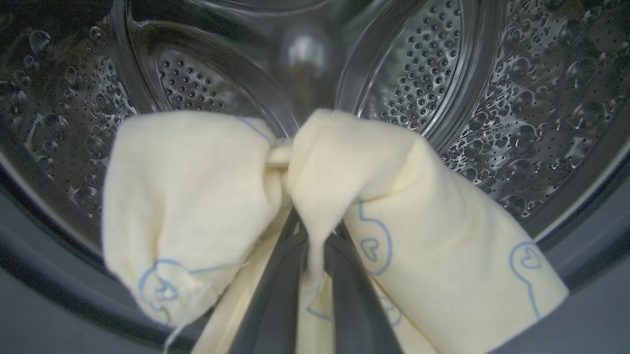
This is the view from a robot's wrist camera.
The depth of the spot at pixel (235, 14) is 30.8 cm.
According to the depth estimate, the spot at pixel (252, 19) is 31.0 cm from the camera.
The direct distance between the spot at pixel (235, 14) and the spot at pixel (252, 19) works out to 2.4 cm.
